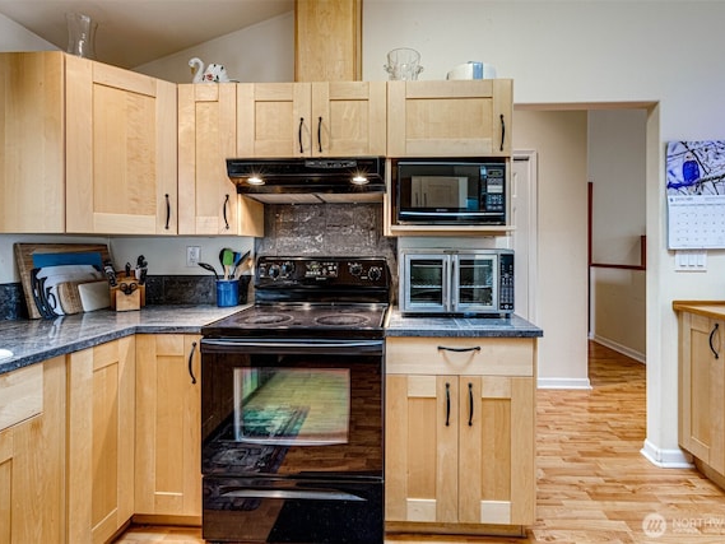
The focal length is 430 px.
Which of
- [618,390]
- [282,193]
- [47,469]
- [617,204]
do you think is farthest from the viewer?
[617,204]

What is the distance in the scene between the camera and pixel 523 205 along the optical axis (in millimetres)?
3838

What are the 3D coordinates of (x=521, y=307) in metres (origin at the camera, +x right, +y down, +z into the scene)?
(1.41, 0.32, 3.88)

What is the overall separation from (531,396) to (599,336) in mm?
4611

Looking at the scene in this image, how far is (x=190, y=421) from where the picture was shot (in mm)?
1773

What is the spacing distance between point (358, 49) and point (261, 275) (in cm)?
134

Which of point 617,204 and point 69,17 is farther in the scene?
point 617,204

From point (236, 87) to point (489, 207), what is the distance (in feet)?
4.40

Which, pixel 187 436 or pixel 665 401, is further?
pixel 665 401

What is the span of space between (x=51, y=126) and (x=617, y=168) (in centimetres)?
545

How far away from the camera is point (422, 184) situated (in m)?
2.01

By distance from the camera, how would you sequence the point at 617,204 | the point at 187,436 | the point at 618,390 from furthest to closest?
the point at 617,204, the point at 618,390, the point at 187,436

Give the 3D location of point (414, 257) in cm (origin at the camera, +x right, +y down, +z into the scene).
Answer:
(24, -7, 204)

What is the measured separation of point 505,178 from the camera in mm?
1995

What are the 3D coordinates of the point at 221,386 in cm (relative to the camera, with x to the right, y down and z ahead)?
(-56, 45, 170)

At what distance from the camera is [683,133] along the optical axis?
2.40m

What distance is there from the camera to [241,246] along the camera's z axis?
2417 millimetres

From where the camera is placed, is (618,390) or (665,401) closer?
(665,401)

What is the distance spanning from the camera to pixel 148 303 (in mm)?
2405

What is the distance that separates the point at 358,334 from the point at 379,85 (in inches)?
46.7

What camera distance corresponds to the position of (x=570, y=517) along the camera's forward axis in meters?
1.96

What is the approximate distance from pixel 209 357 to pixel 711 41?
120 inches

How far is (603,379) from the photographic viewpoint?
415cm
